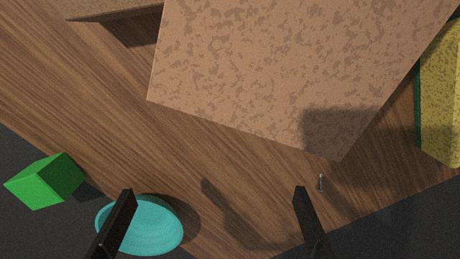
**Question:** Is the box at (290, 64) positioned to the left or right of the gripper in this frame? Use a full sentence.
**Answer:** The lateral correction needed for the box at (290, 64) is to the right.

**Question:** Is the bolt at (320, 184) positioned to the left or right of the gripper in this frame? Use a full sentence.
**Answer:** The lateral correction needed for the bolt at (320, 184) is to the right.

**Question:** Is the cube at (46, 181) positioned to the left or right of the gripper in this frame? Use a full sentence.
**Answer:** The lateral correction needed for the cube at (46, 181) is to the left.

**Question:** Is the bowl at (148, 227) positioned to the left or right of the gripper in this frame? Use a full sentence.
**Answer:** The lateral correction needed for the bowl at (148, 227) is to the left.

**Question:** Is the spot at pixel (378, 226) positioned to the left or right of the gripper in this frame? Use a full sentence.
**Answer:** The lateral correction needed for the spot at pixel (378, 226) is to the right.

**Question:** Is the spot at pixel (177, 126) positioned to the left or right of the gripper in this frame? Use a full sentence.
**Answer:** The lateral correction needed for the spot at pixel (177, 126) is to the left.

